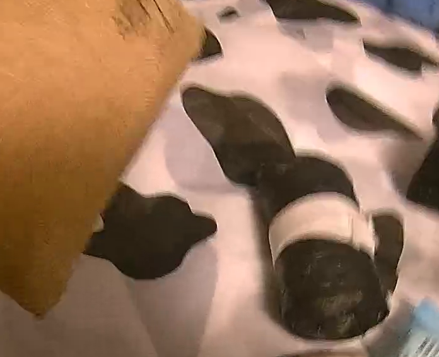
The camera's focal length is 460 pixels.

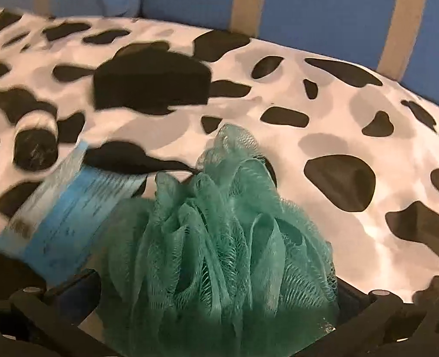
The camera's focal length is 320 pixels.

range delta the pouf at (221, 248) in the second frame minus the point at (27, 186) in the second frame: -161 mm.
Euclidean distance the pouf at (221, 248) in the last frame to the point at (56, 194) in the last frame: 192 mm.
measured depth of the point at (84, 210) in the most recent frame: 226 mm.
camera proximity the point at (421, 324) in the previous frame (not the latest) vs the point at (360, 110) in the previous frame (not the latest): The point at (421, 324) in the previous frame (not the latest).
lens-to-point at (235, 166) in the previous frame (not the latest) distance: 254 mm.
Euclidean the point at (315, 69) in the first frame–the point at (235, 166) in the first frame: 114 mm.
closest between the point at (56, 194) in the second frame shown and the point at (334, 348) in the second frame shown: The point at (334, 348) in the second frame shown.
